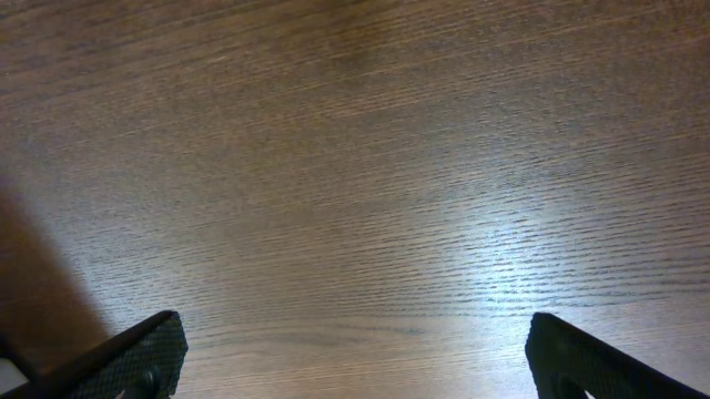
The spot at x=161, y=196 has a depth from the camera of 0.177 metres.
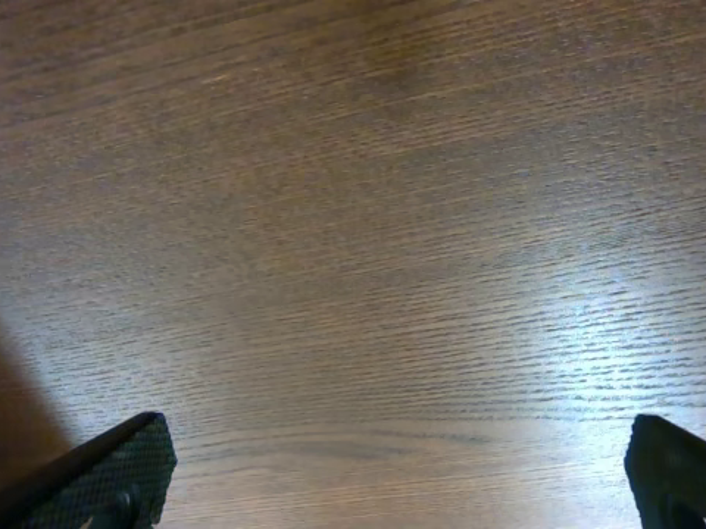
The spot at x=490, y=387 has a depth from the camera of 0.191 metres.
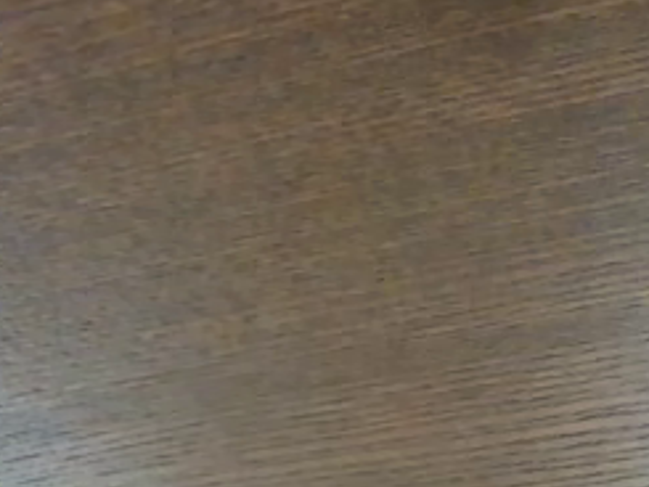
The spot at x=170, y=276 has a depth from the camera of 0.179 metres.
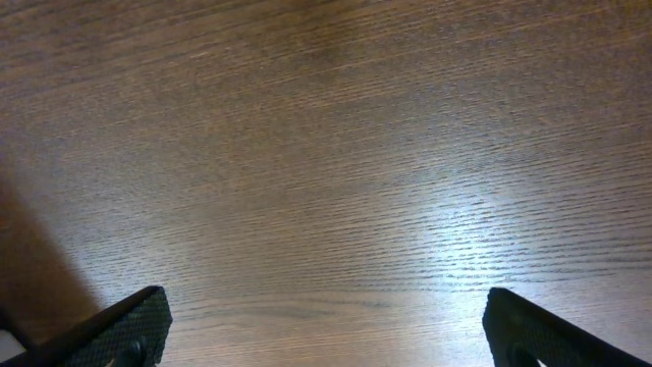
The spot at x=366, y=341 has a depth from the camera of 0.224 metres.
